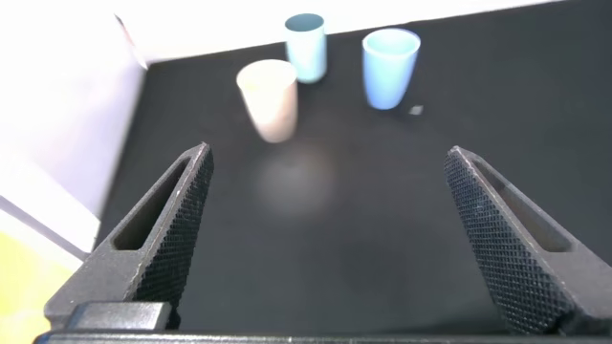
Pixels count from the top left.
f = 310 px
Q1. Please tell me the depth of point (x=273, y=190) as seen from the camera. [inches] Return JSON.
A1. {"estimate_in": 16.4}

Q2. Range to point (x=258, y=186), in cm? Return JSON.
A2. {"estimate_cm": 42.3}

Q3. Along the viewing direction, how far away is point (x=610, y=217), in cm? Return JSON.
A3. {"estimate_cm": 34.8}

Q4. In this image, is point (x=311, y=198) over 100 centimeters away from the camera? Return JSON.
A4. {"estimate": false}

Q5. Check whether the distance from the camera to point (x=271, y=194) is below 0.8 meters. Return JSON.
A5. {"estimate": true}

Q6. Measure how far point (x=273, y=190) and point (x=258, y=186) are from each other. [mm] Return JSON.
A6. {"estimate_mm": 22}

